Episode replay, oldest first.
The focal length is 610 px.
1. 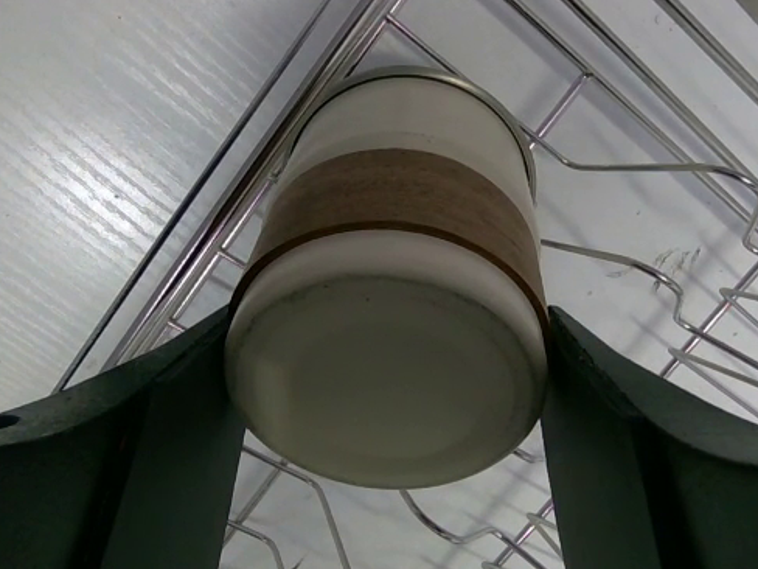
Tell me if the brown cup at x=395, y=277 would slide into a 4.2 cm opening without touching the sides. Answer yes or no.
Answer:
no
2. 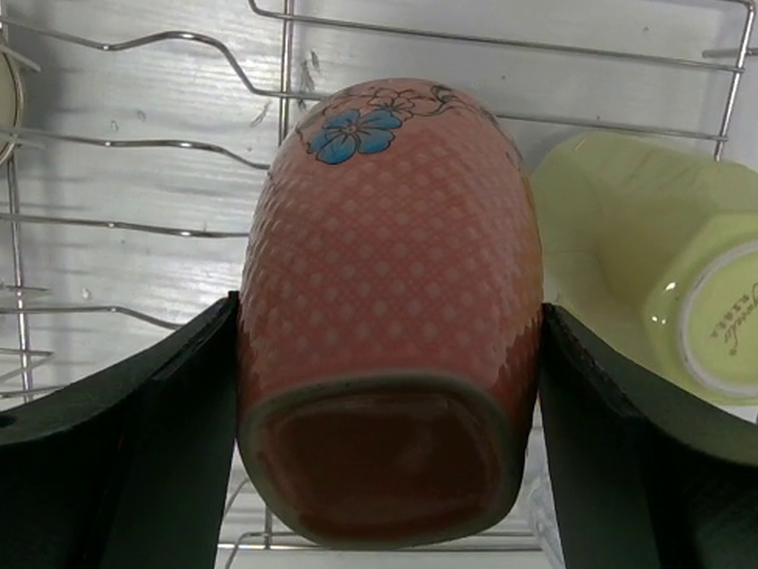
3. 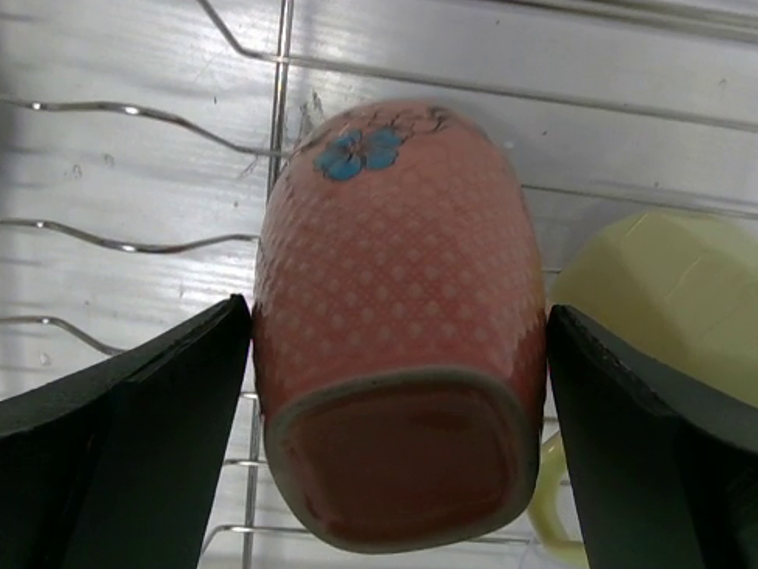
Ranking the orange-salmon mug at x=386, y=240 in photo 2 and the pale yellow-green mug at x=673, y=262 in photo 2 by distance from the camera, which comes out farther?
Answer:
pale yellow-green mug
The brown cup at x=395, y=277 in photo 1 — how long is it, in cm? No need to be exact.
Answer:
10
